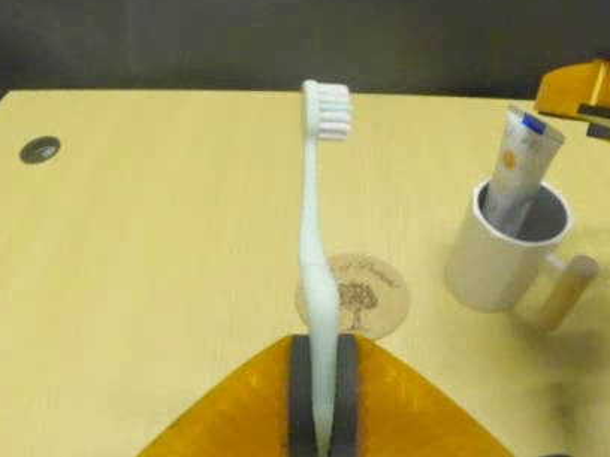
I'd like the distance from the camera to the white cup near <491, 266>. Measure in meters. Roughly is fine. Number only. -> 0.38
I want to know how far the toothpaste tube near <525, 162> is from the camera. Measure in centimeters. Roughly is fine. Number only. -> 32
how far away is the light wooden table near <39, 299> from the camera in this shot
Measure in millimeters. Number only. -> 409
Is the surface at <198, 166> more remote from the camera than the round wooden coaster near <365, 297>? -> Yep
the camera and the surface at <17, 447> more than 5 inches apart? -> Yep
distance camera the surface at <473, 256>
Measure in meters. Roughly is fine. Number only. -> 0.39
